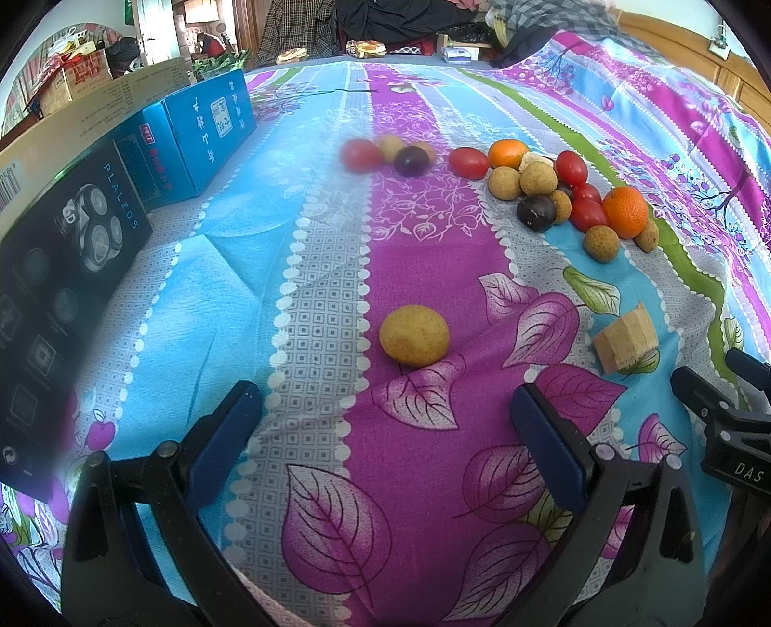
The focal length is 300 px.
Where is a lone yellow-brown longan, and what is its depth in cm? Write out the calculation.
Pixel: (414, 334)
Edges: (381, 326), (449, 345)
Span in pixels = √((449 − 381)² + (345 − 326)²) = 71 px
True span ≈ 2.6 cm
Depth = focal length × true span / span in pixels = 300 × 2.6 / 71 = 11.0 cm
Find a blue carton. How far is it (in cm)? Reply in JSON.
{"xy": [202, 130], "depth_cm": 17.4}
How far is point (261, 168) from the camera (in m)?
0.21
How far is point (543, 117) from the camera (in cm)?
33.6
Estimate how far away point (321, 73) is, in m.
0.50
